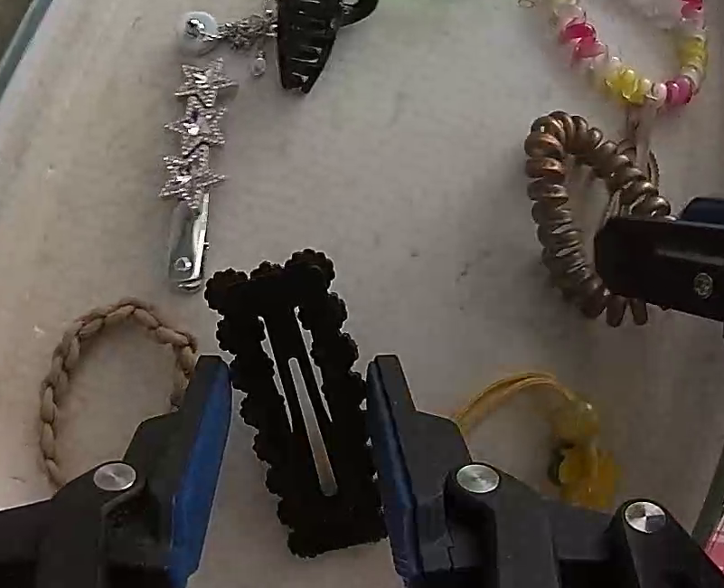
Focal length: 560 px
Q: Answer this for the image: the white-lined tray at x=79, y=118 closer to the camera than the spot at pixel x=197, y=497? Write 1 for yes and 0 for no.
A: 0
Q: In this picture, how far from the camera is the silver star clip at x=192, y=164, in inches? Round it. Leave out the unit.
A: 5
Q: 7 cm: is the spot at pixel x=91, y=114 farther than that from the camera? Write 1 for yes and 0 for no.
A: 1
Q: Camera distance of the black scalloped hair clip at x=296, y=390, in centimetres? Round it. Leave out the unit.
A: 14
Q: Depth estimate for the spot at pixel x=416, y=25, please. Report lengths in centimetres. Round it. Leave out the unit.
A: 15
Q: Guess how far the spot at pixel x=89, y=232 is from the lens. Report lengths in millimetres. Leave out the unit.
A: 137
